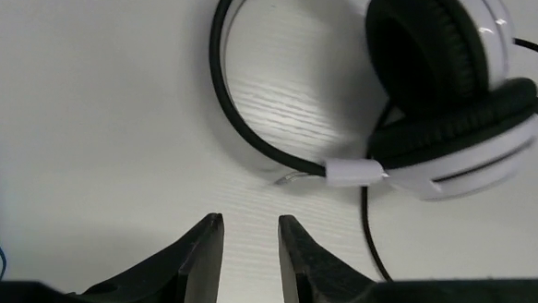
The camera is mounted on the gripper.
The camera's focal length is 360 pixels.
Is the gripper to the left of the headphones located at <445, 93> in the image? (yes/no)
Answer:
yes
Along the approach direction, how far is the headphones located at <445, 93> past the fingertips? In metres, please.
Answer:
0.084 m
